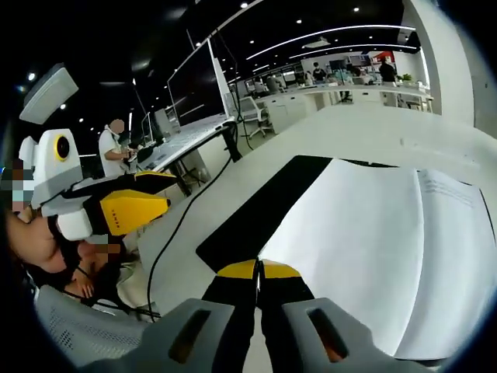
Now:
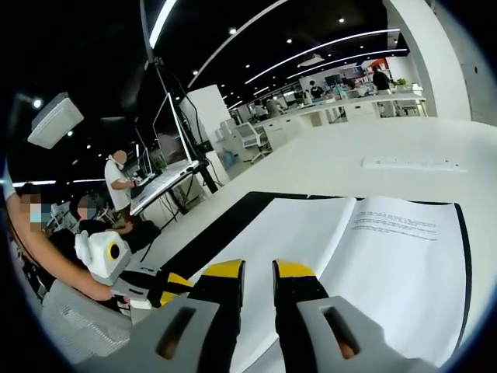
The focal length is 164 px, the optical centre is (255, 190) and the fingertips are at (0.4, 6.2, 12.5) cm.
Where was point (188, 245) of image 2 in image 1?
[240, 210]
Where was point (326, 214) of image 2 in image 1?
[398, 179]
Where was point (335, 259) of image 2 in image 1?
[427, 214]
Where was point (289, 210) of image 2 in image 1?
[354, 174]
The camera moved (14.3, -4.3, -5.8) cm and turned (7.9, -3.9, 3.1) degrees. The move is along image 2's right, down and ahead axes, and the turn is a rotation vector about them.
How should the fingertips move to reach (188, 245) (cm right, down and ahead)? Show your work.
Match in image 1: (240, 210)
Lens distortion: too large to triangulate
Depth ~ 33.2 cm
Right of the camera ~ -15.1 cm
Down from the camera ~ 12.5 cm
From the fingertips = (right, down, depth) - fingertips = (-15.1, 12.5, 33.2) - (0.4, 6.2, 12.5) = (-15.5, 6.3, 20.7) cm
Is that point where the fingertips would close? no
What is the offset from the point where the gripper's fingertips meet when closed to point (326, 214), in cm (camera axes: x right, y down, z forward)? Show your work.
Match in image 1: (398, 179)
Lens distortion: too large to triangulate
Depth ~ 23.9 cm
Right of the camera ~ 11.1 cm
Down from the camera ~ 3.7 cm
From the fingertips = (right, down, depth) - fingertips = (11.1, 3.7, 23.9) - (0.4, 6.2, 12.5) = (10.7, -2.5, 11.4) cm
Is that point where the fingertips would close? no
